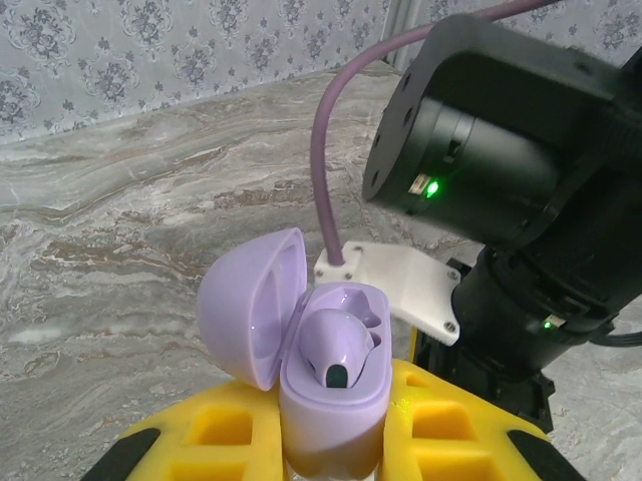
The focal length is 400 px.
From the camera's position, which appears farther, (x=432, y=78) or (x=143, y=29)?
(x=143, y=29)

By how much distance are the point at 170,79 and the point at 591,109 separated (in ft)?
1.81

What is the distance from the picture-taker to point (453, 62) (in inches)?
4.47

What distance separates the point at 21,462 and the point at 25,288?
13.9 centimetres

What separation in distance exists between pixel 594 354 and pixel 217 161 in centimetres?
43.7

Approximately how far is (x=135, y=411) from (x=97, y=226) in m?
0.19

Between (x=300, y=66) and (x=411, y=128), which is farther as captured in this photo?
(x=300, y=66)

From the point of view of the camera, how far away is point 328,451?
0.07 metres

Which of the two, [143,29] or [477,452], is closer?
[477,452]

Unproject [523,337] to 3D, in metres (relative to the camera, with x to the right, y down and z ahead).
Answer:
(0.087, 0.042, 0.172)

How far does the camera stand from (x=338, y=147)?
527mm

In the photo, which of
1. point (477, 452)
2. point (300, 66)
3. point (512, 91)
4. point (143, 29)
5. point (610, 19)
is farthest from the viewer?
point (300, 66)

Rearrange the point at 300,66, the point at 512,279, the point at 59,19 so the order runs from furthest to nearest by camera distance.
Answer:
the point at 300,66
the point at 59,19
the point at 512,279

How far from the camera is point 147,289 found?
13.09 inches

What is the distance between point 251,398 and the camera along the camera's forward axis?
0.07 meters

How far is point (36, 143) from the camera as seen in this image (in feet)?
1.45

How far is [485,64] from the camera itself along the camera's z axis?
4.44 inches

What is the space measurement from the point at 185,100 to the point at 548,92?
0.56 metres

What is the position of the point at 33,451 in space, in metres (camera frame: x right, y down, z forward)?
(-0.181, 0.130, 0.241)

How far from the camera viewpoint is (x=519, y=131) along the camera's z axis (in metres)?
0.13

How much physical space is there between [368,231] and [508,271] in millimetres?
256

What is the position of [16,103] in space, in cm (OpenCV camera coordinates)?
(-35.0, -15.6, 44.0)

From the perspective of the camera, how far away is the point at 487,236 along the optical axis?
0.474 ft
